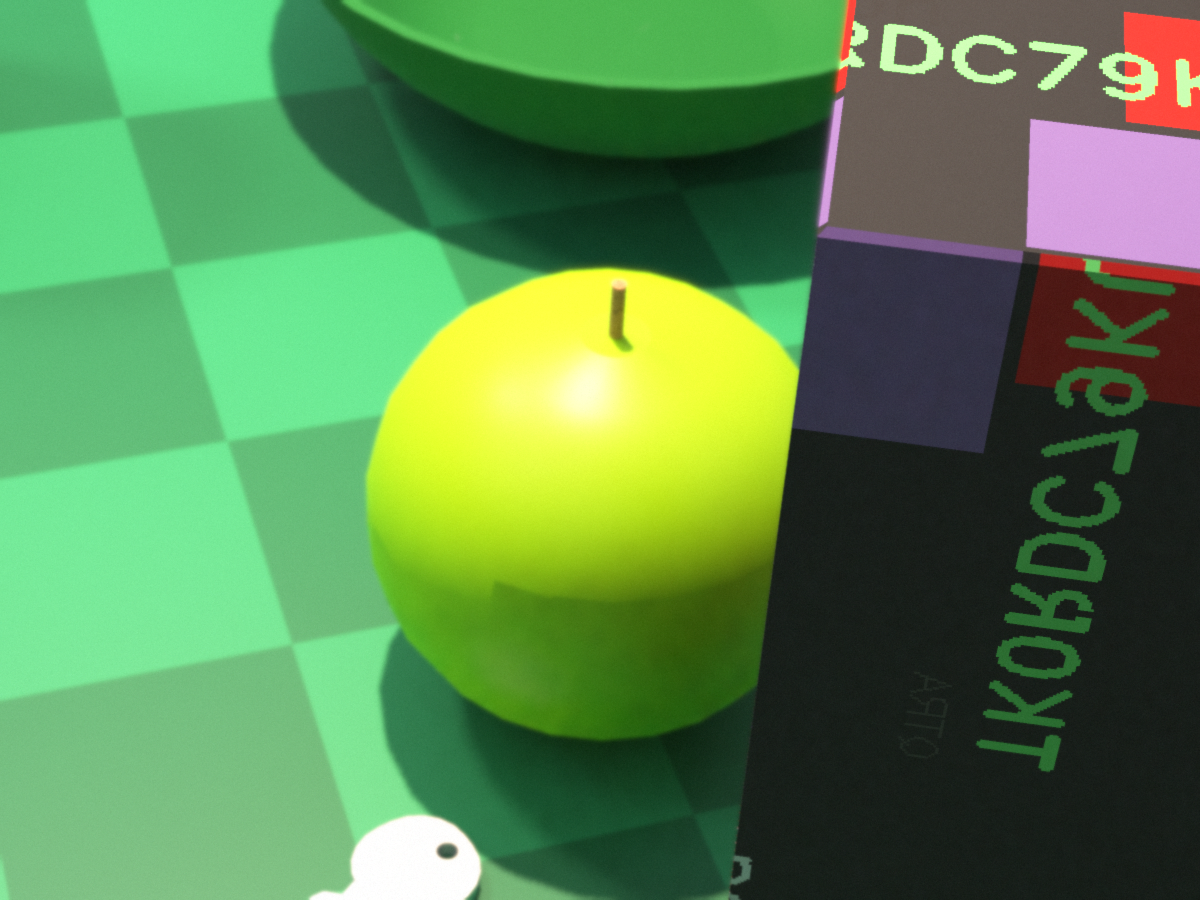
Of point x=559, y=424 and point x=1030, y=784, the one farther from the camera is point x=559, y=424.
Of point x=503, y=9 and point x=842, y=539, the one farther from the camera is point x=503, y=9.
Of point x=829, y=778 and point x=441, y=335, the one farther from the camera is point x=441, y=335.
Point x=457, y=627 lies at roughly 40 cm from the camera.
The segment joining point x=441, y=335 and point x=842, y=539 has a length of 16 cm.
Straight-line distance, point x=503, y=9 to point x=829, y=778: 34 cm.
